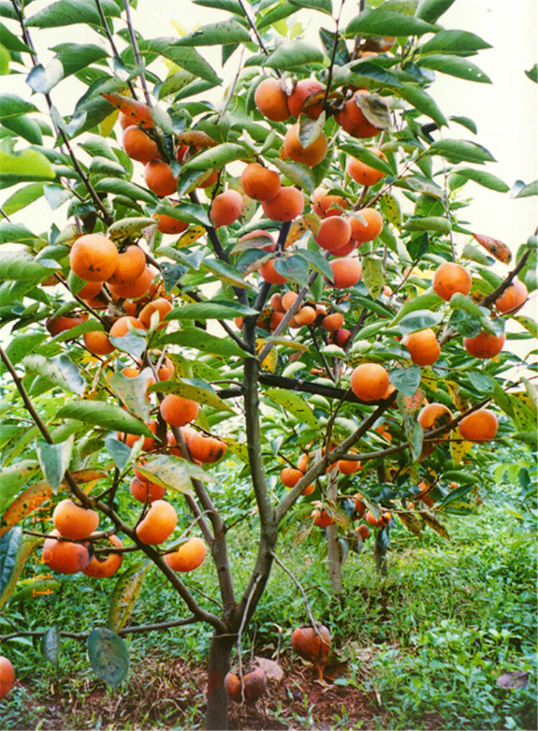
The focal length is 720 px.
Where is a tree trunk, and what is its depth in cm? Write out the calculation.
Pixel: (334, 541)
Edges: (332, 469), (335, 594)
Size in pixels = sqrt((335 - 332)^2 + (594 - 469)^2) = 125 px
Actual size ≈ 44.9 cm
Distance = focal length * actual size / size in pixels = 720 * 44.9 / 125 = 258.6 cm
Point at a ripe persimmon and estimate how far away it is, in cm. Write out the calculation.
Pixel: (356, 118)
Edges: (350, 98), (363, 136)
Size in pixels = sqrt((363 - 350)^2 + (136 - 98)^2) = 40 px
Actual size ≈ 6.4 cm
Distance = focal length * actual size / size in pixels = 720 * 6.4 / 40 = 115.2 cm
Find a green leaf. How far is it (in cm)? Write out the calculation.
Pixel: (105, 416)
Edges: (62, 406), (154, 435)
Size in pixels = sqrt((154 - 62)^2 + (435 - 406)^2) = 96 px
Actual size ≈ 13.8 cm
Distance = focal length * actual size / size in pixels = 720 * 13.8 / 96 = 103.5 cm
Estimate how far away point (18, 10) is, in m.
1.185
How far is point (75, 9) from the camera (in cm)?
121.3
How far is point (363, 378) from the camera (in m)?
1.427
